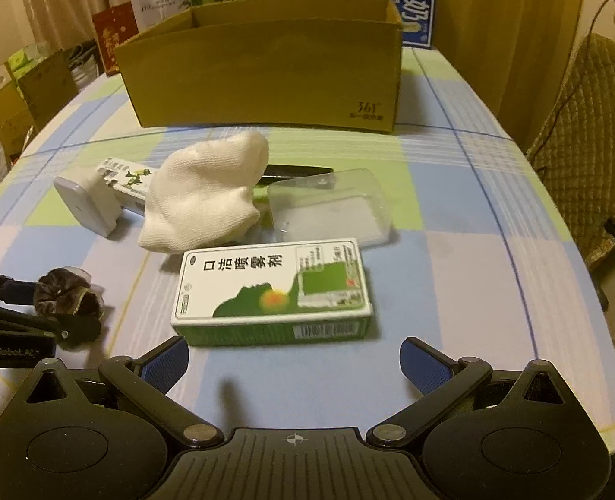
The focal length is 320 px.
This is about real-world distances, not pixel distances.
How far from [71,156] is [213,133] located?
0.762ft

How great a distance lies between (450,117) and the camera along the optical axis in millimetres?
374

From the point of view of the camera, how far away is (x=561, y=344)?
0.18 meters

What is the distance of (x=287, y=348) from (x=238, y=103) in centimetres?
28.3

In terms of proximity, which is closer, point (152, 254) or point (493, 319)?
point (493, 319)

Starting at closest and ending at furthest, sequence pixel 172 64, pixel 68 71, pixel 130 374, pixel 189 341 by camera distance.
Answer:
pixel 130 374 < pixel 189 341 < pixel 172 64 < pixel 68 71

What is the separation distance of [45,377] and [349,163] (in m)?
0.30

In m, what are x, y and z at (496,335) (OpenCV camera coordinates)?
(0.132, 0.058, 0.191)

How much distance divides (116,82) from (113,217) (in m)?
0.50

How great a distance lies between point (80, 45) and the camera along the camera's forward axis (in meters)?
1.04

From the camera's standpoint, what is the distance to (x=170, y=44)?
11.14 inches

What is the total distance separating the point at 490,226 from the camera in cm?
25.4

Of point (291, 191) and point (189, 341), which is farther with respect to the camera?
point (291, 191)

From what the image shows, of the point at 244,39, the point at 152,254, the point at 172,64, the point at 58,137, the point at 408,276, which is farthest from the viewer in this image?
the point at 58,137

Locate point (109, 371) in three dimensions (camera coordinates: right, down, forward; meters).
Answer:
(-0.056, 0.034, 0.075)

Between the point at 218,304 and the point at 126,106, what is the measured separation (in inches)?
18.42

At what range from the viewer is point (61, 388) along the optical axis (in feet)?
0.20

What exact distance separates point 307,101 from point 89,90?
571mm

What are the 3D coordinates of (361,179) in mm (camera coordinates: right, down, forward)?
(51, -66, 295)

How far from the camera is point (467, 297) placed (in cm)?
21.2

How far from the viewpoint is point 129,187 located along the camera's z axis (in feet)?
0.87

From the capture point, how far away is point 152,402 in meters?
0.07

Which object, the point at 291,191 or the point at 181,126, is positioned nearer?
the point at 291,191
